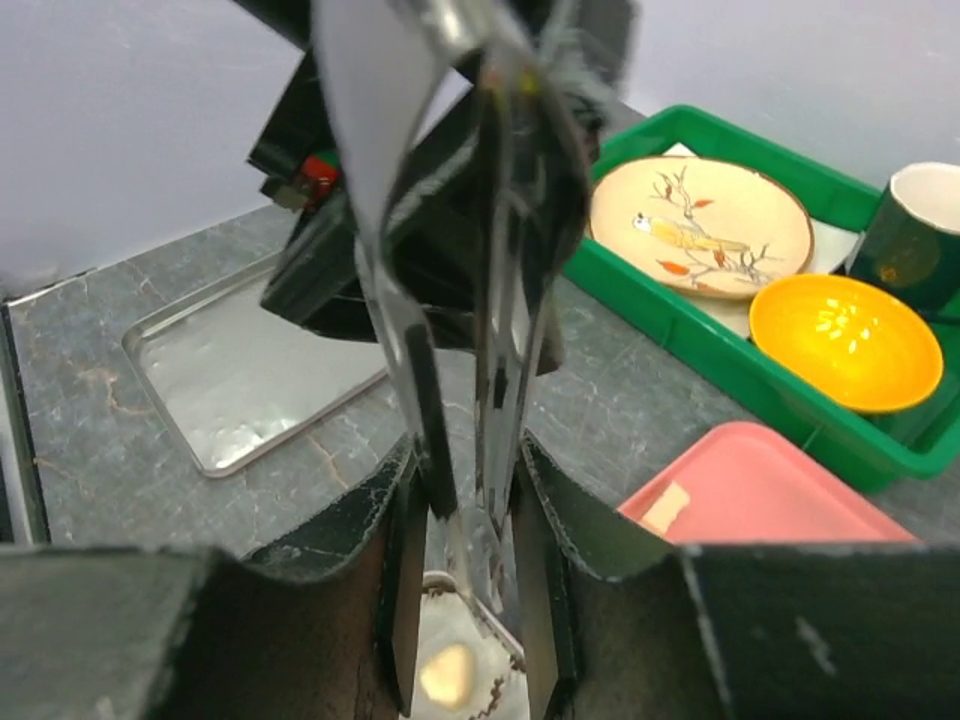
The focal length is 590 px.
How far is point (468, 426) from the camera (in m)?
0.43
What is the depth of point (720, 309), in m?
0.47
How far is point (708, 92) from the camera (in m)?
0.65
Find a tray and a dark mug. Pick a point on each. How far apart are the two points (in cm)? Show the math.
Tray: pixel (234, 378), depth ≈ 46.6 cm
Dark mug: pixel (908, 251), depth ≈ 41.1 cm
Gap in the image plane ≈ 50.7 cm
Depth gap = 46.6 - 41.1 = 5.5 cm
Straight-line distance = √(gap in the image plane² + depth gap²) = √(50.7² + 5.5²) = 51.0 cm
